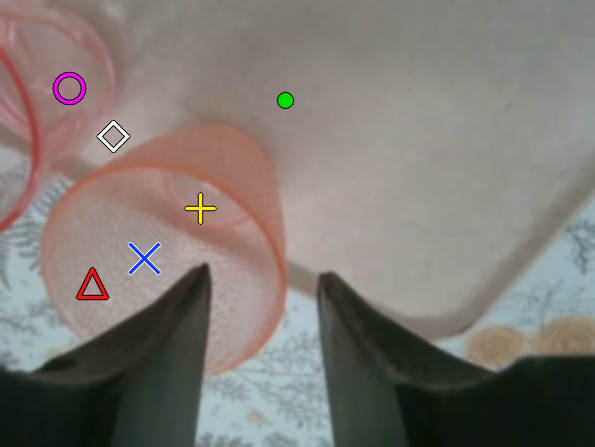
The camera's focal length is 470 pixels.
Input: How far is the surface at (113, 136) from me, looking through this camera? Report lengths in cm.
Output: 22.2 centimeters.
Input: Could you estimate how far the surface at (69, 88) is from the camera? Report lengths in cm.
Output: 17.0 centimeters.
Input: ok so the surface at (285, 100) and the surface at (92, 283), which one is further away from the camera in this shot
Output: The surface at (285, 100).
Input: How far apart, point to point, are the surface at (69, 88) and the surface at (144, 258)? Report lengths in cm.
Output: 7.1 centimeters.
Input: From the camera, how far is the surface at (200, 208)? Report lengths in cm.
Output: 23.4 centimeters.
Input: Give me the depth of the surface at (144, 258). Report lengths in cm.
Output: 19.0 centimeters.
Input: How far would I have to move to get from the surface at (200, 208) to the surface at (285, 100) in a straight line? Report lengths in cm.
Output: 6.8 centimeters.
